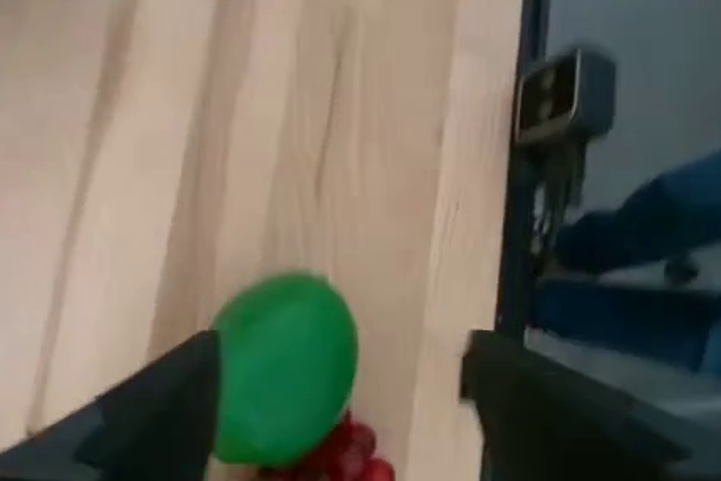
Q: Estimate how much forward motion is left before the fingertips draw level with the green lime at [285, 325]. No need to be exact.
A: About 0.10 metres.
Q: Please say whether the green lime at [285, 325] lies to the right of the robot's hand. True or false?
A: False
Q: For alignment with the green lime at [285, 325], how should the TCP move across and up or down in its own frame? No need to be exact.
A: 0.01 metres left, 0.05 metres down.
